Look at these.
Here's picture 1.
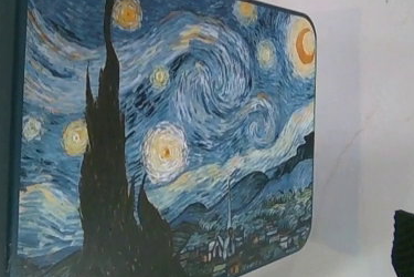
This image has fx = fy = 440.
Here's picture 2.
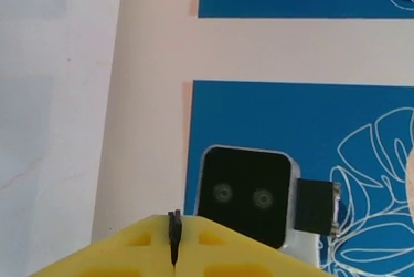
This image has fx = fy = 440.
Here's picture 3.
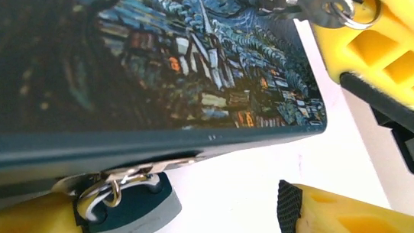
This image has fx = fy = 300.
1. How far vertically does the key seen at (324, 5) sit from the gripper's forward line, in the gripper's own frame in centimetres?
up: 5.8 centimeters
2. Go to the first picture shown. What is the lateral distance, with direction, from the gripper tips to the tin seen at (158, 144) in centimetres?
left: 0.6 centimeters
